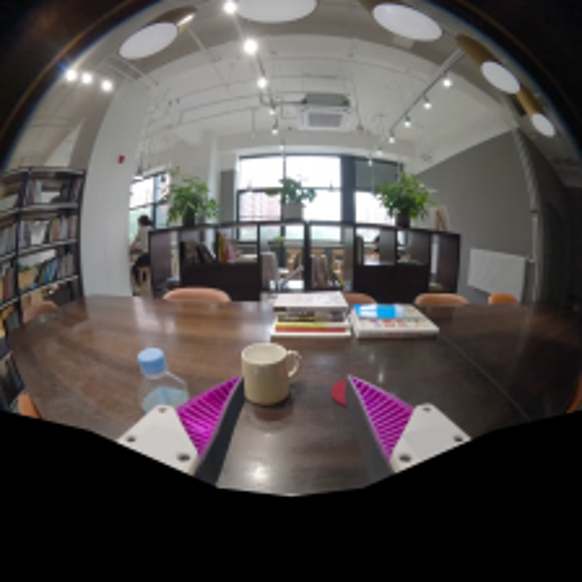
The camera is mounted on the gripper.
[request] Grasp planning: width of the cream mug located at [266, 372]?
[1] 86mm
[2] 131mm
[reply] 1
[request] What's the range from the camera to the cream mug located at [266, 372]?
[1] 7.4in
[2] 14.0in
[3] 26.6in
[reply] 2
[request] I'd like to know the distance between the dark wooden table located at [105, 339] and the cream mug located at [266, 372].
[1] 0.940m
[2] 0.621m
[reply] 2
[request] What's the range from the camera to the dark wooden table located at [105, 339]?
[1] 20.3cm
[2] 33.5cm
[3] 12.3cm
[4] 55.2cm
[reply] 4
